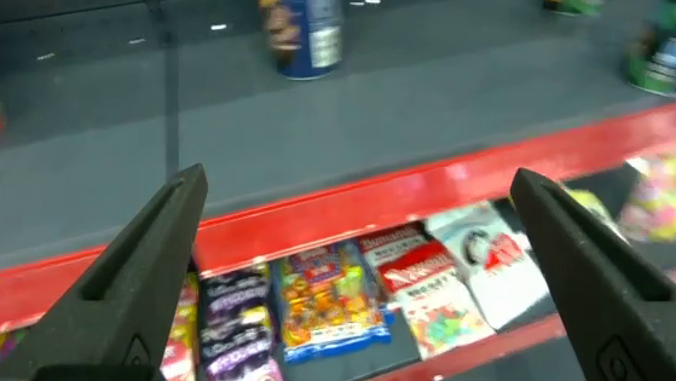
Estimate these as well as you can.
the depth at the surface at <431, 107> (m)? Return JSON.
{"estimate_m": 0.342}
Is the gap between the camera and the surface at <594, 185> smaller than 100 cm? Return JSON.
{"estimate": true}
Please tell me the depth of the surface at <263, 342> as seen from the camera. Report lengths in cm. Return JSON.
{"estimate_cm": 60.4}
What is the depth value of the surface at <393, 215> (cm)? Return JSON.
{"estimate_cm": 29.7}
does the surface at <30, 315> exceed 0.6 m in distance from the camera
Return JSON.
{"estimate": false}
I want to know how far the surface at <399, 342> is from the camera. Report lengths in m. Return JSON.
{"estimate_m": 0.611}
